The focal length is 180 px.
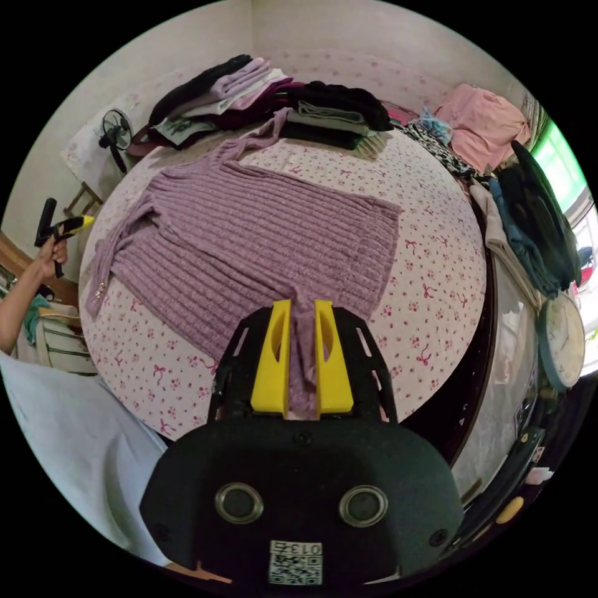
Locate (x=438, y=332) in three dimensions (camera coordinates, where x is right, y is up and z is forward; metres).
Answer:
(0.228, -0.048, 0.235)

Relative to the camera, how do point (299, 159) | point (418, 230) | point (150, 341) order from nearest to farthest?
point (150, 341)
point (418, 230)
point (299, 159)

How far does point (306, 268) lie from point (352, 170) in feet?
0.988

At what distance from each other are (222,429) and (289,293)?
7.95 inches

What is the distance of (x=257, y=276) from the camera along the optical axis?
0.248 meters

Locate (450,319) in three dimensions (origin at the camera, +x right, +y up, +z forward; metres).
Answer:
(0.265, -0.028, 0.241)

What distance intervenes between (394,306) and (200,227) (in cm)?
36.1

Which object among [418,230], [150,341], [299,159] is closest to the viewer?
[150,341]

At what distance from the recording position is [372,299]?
0.248m

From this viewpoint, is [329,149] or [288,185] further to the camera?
[329,149]

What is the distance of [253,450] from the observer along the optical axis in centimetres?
4.1

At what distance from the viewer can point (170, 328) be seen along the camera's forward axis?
0.749ft

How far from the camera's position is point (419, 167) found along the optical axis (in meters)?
0.375

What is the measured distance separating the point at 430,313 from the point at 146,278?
50.7 centimetres

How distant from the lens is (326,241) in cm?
27.1

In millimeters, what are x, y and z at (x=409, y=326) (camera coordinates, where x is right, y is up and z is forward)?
(167, -36, 237)

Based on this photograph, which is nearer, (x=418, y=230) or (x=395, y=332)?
(x=395, y=332)

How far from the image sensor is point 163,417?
0.629 ft

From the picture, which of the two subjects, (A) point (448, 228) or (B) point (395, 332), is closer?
(B) point (395, 332)

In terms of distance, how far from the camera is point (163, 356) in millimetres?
217

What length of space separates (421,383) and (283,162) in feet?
1.752

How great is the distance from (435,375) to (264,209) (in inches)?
16.02

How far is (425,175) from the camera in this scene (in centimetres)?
36.4
